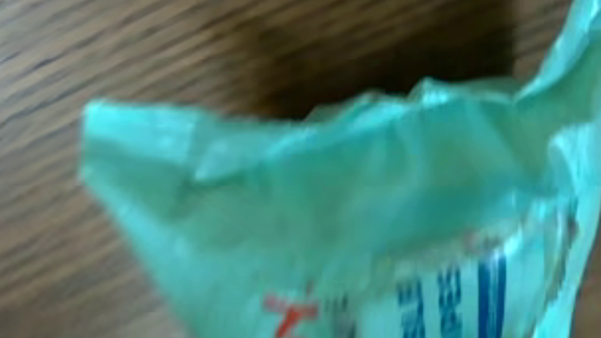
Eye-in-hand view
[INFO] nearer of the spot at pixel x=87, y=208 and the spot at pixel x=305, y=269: The spot at pixel x=305, y=269
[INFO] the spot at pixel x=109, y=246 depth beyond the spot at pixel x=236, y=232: 45 mm
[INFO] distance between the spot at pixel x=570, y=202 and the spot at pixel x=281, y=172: 42 mm
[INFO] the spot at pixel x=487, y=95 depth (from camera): 92 mm
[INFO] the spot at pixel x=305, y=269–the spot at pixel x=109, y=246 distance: 59 mm
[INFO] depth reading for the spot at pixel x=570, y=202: 90 mm
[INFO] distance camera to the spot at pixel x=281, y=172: 87 mm
